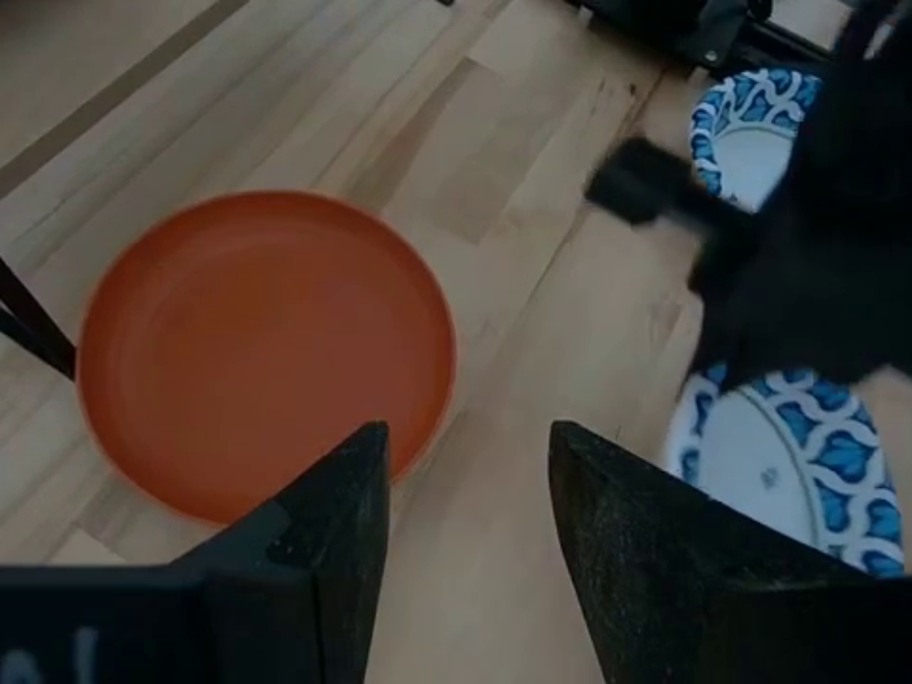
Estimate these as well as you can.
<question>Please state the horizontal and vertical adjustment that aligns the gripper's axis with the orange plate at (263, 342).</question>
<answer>It's 4.0 inches left and 2.4 inches down.</answer>
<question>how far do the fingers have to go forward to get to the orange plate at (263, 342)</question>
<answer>The orange plate at (263, 342) is 9.2 inches ahead.</answer>
